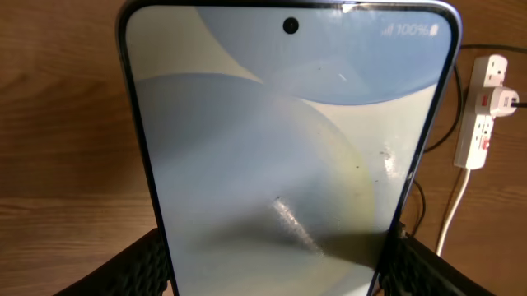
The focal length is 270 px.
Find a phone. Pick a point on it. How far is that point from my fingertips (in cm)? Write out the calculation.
Where the fingertips would meet: at (261, 243), depth ≈ 9.5 cm
Phone: at (286, 89), depth ≈ 6.3 cm
Forward = object depth - fingertip depth = 6.3 - 9.5 = -3.2 cm
Right of the fingertips ≈ 0.6 cm
Down from the fingertips ≈ -4.8 cm
Distance = √(forward² + right² + down²) = √((-3.2)² + 0.6² + (-4.8)²) = 5.8 cm
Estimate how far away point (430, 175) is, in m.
0.498
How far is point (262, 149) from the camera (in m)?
0.071
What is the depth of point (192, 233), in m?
0.085
